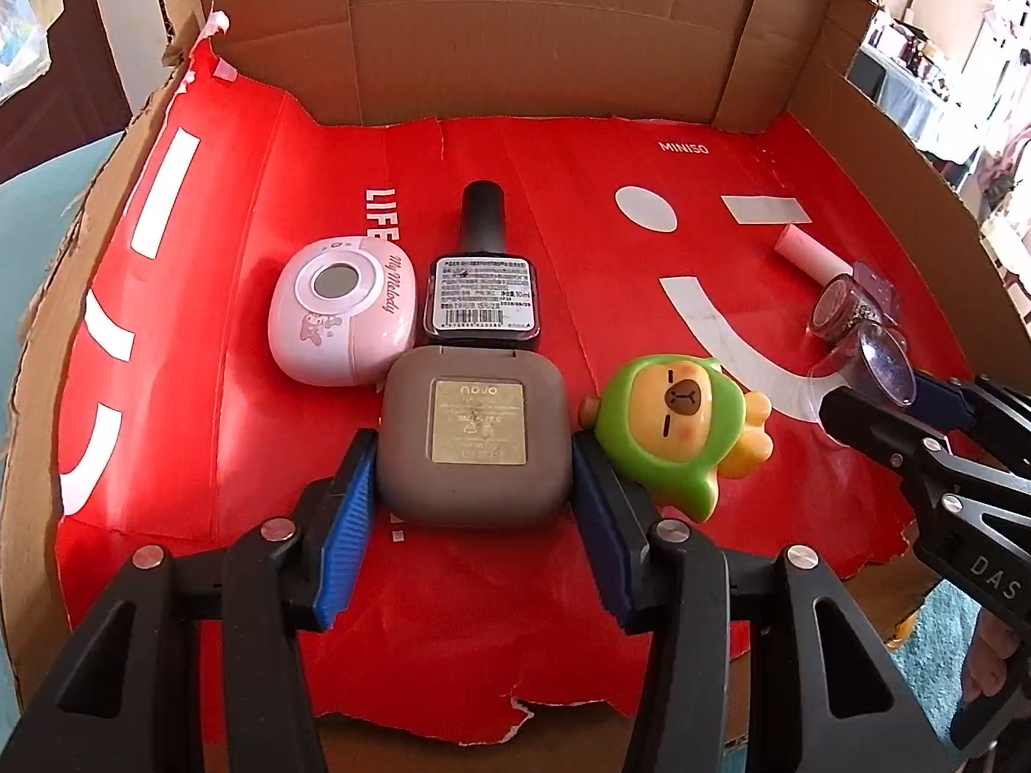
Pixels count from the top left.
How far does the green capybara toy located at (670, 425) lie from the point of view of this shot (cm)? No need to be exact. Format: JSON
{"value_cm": 10}

